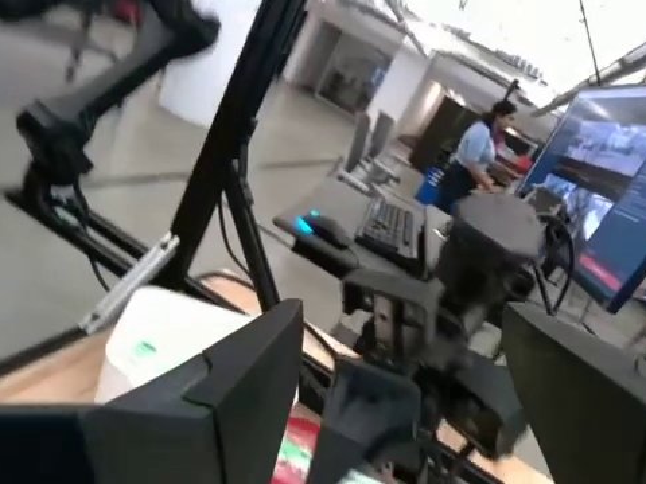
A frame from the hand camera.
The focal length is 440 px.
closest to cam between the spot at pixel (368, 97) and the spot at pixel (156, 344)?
The spot at pixel (156, 344)
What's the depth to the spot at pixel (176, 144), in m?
Around 3.72 m
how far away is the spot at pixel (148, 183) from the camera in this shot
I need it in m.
Around 2.89 m
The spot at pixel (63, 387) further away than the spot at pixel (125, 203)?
Nope
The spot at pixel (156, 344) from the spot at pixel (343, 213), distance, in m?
Around 0.70 m
